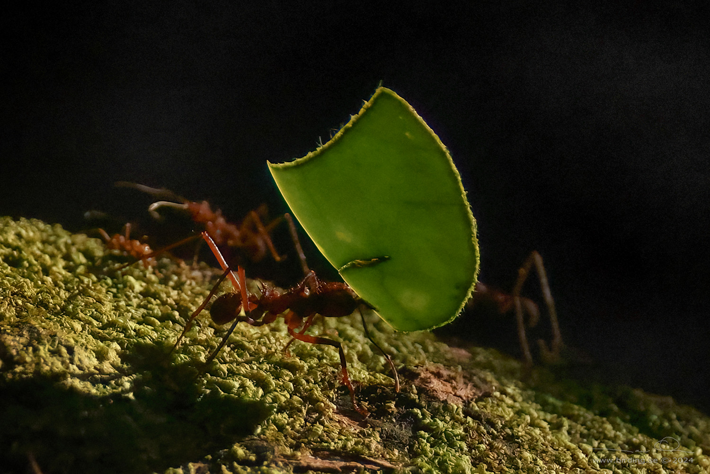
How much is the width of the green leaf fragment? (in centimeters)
1.0 cm
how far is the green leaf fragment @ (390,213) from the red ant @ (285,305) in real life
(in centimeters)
1.2 cm
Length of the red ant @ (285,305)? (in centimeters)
1.2 cm
